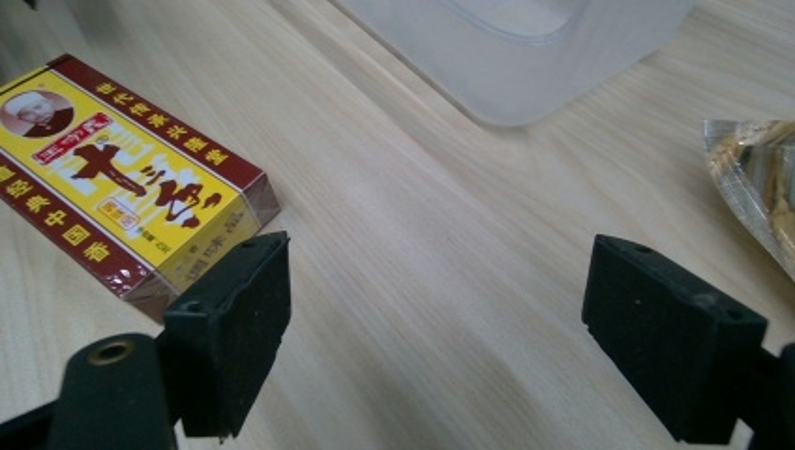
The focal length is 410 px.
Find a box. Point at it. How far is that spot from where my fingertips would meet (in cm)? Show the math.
Where the fingertips would meet: at (429, 248), depth ~ 11.2 cm
Box: at (141, 197), depth ~ 13.4 cm
Ahead = object depth - fingertip depth = 13.4 - 11.2 = 2.2 cm
Right of the fingertips ~ -9.4 cm
Down from the fingertips ~ -1.6 cm
Straight-line distance = sqrt(ahead**2 + right**2 + down**2) = sqrt(2.2**2 + (-9.4)**2 + (-1.6)**2) = 9.8 cm
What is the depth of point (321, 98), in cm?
19.8
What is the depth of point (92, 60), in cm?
21.5
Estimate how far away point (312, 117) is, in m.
0.191
